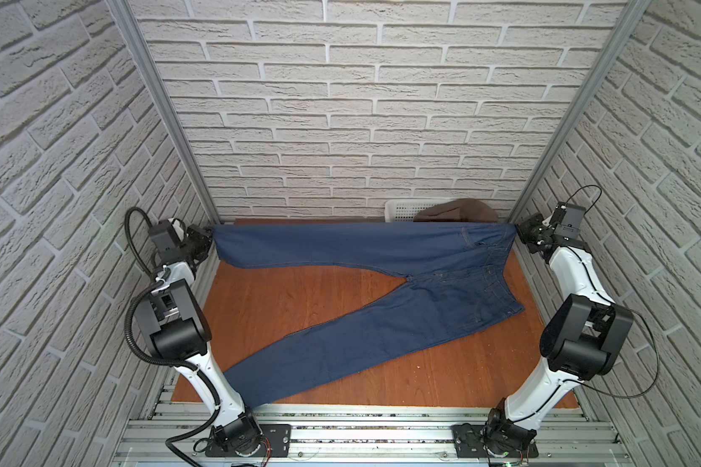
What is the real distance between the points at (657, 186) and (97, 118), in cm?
123.8
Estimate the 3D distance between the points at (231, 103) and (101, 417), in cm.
87.2
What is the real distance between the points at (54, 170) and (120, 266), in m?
0.261
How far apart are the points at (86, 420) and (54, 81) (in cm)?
67.4
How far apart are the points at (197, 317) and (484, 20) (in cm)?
94.5
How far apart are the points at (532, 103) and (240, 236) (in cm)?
97.5
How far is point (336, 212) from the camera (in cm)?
124.9
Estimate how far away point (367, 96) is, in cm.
89.1
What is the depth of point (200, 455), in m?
0.725
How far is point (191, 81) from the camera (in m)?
0.857
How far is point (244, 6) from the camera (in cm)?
73.0
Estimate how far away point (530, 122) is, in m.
0.968
